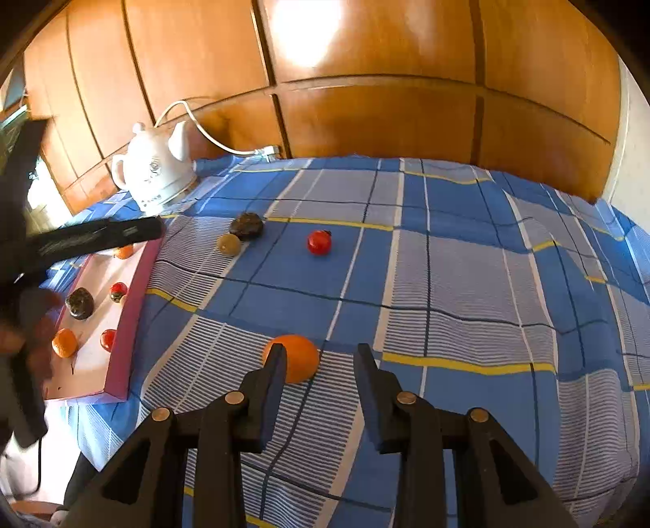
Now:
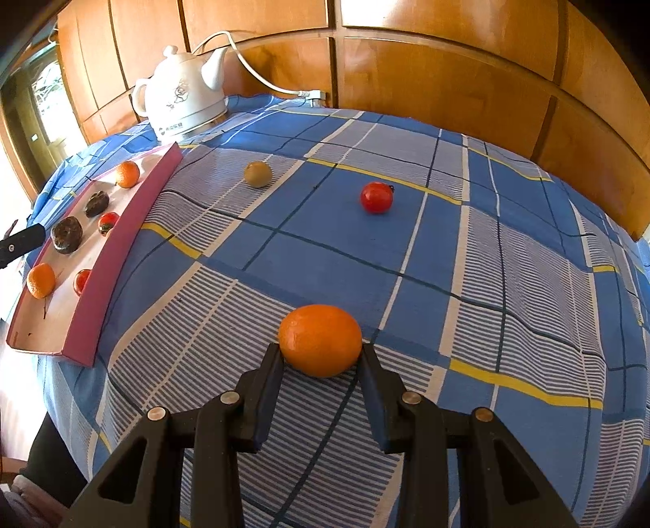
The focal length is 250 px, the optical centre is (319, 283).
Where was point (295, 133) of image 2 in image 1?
[256, 193]
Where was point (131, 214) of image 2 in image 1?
[137, 283]
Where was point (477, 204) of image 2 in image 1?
[408, 226]
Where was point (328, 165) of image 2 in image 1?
[283, 220]
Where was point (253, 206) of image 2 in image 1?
[230, 266]
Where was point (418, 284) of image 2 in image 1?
[354, 303]
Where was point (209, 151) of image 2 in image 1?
[188, 220]
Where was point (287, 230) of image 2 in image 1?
[257, 281]
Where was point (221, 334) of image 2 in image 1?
[220, 361]
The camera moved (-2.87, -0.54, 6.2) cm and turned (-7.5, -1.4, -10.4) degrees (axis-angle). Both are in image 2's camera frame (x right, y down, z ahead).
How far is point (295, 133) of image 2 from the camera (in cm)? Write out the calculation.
Same point in image 1: (256, 193)
Lens distortion: too large to triangulate
Estimated depth ≈ 29.0 cm
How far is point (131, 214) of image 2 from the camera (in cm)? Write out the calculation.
Same point in image 1: (137, 283)
Lens distortion: too large to triangulate
Estimated depth ≈ 17.6 cm
